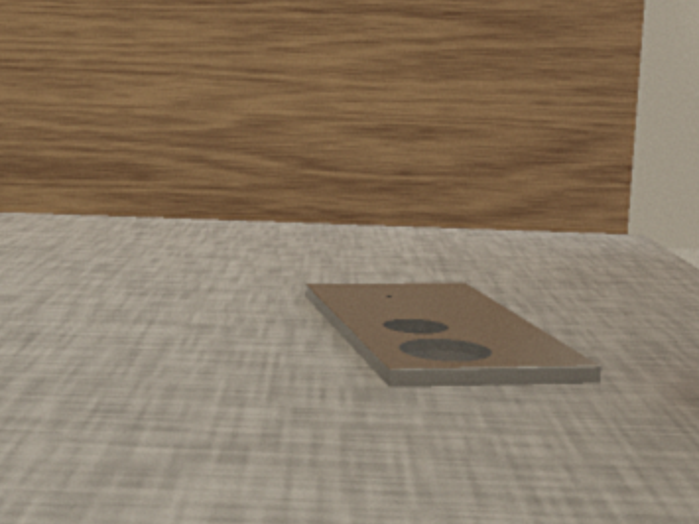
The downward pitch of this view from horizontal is 10°.
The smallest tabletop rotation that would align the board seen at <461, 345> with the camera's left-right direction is 77°.
